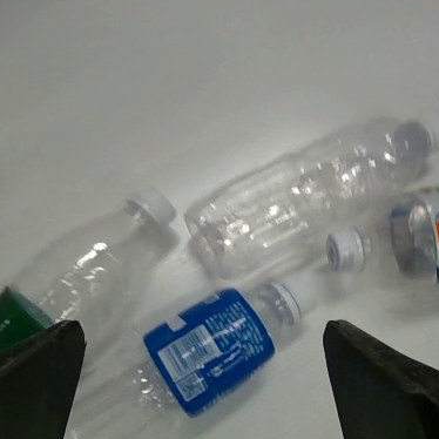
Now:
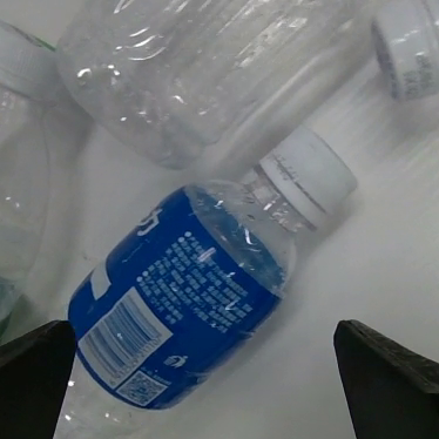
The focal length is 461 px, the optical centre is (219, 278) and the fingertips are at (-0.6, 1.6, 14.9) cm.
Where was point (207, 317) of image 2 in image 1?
[241, 347]
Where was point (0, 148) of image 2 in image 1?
[121, 243]
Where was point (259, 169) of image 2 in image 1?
[270, 287]
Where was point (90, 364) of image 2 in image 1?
[164, 364]
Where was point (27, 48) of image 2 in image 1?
[164, 202]
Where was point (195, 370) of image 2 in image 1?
[223, 383]
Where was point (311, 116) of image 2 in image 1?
[289, 275]
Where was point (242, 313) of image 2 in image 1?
[258, 351]
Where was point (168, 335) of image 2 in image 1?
[218, 353]
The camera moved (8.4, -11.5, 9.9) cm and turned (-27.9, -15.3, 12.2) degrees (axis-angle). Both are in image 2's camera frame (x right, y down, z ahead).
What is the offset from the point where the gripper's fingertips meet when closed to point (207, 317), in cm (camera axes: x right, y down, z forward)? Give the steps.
Match in image 1: (241, 347)
Lens distortion: small
With the camera's turn undone = (241, 347) rotated by (27.9, 15.3, -12.2) degrees = (365, 92)
Disparity in y = 92 - 317 = -225 px
Pixels from centre = 92 - 278 = -186 px
Depth = (focal length * move down - pixels from centre * move ahead) / disparity = (461 * (-11.5) - (-186) * 9.9) / (-225) = (-5301.5 - (-1841.4)) / (-225) = -3460.1 / (-225) = 15.4 cm
Right of the camera = (x - centre x) * depth / focal length = (207 - 219) * 15.4 / 461 = -0.4 cm
Down from the camera = (y - centre y) * depth / focal length = (317 - 278) * 15.4 / 461 = 1.3 cm
From the fingertips = (right, down, depth) - fingertips = (-0.4, 1.3, 15.4) - (-0.6, 1.6, 14.9) = (0.2, -0.3, 0.5) cm
Between the fingers? maybe
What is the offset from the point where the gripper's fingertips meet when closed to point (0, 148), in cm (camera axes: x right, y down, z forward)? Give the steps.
Match in image 1: (121, 243)
Lens distortion: small
With the camera's turn undone = (121, 243) rotated by (27.9, 15.3, -12.2) degrees = (209, 5)
Disparity in x = 209 - 0 = 209 px
Pixels from centre = 209 - 219 = -10 px
Depth = (focal length * move right - pixels from centre * move ahead) / disparity = (461 * 8.4 - (-10) * 9.9) / 209 = (3872.4 - (-99)) / 209 = 3971.4 / 209 = 19.0 cm
Right of the camera = (x - centre x) * depth / focal length = (0 - 219) * 19.0 / 461 = -9.0 cm
Down from the camera = (y - centre y) * depth / focal length = (148 - 278) * 19.0 / 461 = -5.4 cm
From the fingertips = (right, down, depth) - fingertips = (-9.0, -5.4, 19.0) - (-0.6, 1.6, 14.9) = (-8.4, -7.0, 4.1) cm
Between the fingers? no
